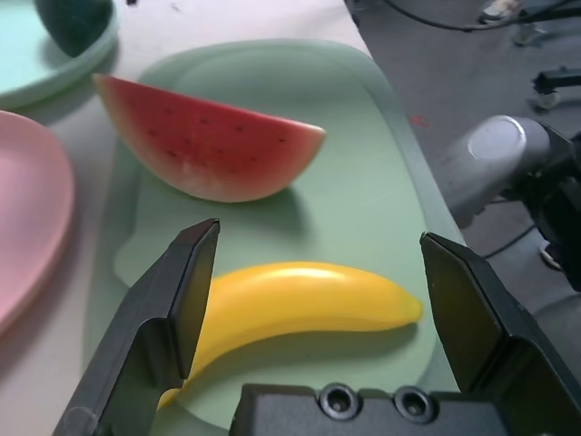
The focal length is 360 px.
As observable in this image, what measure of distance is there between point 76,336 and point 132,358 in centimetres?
15.1

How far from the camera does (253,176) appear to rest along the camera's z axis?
0.21 metres

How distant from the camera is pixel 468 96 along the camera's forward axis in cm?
142.9

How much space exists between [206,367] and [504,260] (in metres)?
1.08

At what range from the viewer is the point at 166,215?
23.5 cm

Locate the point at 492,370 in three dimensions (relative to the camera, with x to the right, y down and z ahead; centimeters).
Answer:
(4.7, 3.5, 8.4)

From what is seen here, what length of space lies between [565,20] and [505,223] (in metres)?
1.26

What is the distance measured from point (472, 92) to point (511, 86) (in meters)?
0.16

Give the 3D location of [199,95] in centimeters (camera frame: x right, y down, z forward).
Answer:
(-7.5, -10.3, 29.6)

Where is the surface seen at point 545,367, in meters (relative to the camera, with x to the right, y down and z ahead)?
(0.051, 0.030, 0.072)

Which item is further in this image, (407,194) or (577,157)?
(577,157)

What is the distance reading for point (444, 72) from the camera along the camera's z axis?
152.3 centimetres

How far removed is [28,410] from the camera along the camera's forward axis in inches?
6.79

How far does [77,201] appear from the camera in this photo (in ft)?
0.79

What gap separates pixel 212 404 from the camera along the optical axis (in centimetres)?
17.3

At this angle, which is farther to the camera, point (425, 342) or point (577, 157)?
point (577, 157)

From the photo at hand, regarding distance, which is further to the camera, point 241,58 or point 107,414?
point 241,58

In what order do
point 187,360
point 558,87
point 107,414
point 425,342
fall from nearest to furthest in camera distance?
point 107,414, point 187,360, point 425,342, point 558,87

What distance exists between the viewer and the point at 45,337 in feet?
0.63

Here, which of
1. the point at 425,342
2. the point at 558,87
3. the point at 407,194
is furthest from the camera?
the point at 558,87

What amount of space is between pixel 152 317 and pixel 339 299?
0.366 ft

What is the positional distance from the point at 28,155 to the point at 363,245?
0.797ft

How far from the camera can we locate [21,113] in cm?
28.2
